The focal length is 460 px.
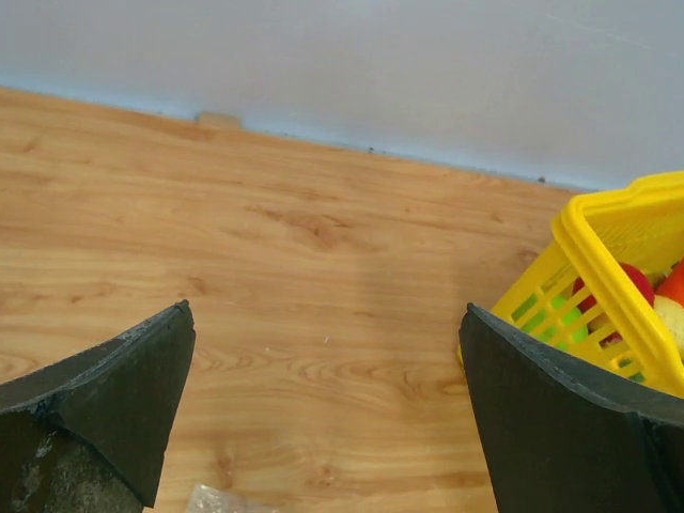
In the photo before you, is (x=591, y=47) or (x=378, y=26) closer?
(x=378, y=26)

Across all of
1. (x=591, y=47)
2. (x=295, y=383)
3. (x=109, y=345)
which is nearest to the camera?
(x=109, y=345)

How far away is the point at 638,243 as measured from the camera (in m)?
0.46

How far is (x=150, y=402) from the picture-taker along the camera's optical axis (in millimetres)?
111

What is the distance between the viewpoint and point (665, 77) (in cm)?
65.1

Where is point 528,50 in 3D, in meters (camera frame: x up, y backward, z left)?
(0.262, -0.591, -0.237)

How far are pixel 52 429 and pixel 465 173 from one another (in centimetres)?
71.1

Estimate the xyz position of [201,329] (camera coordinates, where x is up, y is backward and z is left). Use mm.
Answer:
(-72, -449, 139)

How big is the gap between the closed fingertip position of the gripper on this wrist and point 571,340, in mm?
310

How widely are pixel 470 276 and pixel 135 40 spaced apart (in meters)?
0.49

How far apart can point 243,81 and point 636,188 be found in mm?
447

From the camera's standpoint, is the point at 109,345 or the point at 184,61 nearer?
the point at 109,345

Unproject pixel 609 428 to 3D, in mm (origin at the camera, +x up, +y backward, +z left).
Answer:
(-27, -72, -42)

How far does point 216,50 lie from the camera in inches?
21.27

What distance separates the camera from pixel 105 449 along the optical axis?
89 mm

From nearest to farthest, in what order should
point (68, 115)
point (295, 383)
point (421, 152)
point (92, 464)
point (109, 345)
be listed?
point (92, 464)
point (109, 345)
point (295, 383)
point (68, 115)
point (421, 152)

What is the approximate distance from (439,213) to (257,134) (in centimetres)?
27.5

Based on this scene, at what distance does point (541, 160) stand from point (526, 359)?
2.441 feet

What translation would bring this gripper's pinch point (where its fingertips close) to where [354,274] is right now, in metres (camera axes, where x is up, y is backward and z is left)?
(-0.002, -0.398, -0.019)

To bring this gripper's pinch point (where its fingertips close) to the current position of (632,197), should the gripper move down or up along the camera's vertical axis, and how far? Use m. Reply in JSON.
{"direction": "up", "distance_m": 0.067}

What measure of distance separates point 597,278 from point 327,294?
273 mm

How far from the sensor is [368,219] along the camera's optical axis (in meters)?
0.60

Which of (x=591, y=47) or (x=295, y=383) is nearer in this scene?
(x=295, y=383)

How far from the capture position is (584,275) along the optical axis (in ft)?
1.14

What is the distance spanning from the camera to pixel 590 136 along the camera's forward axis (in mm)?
732

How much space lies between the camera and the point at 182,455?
1.262 ft

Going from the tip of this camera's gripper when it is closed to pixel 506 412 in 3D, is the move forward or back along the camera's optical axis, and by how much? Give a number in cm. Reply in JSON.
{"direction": "back", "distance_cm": 3.7}
